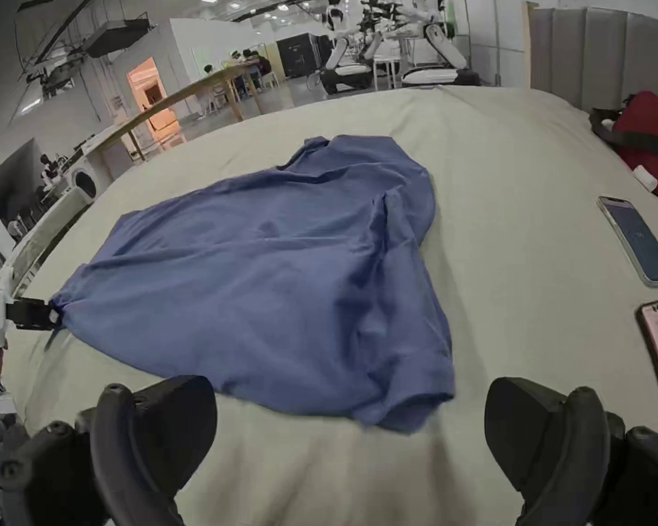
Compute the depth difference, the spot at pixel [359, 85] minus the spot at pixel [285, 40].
-232.6 cm
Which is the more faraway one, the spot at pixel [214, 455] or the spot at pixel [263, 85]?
the spot at pixel [263, 85]
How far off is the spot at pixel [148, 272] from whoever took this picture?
29.6 cm
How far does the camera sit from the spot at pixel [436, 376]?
12.8 cm
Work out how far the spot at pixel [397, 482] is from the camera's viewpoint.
10.6 cm
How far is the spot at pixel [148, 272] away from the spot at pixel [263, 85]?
709.8 cm
